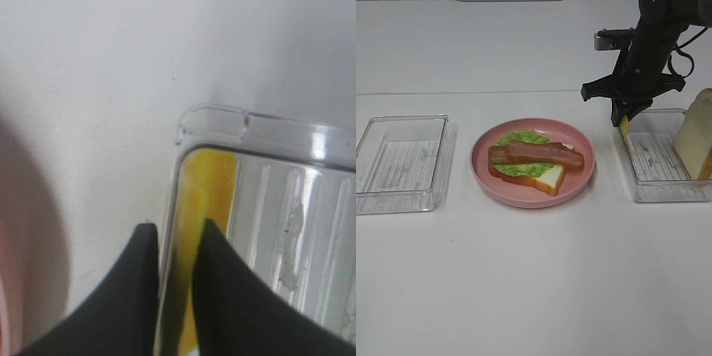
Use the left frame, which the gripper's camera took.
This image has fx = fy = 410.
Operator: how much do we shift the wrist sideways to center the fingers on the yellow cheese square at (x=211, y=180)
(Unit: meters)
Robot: 0.019 m right
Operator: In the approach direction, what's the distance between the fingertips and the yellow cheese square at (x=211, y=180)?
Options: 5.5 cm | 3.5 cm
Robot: 5.5 cm
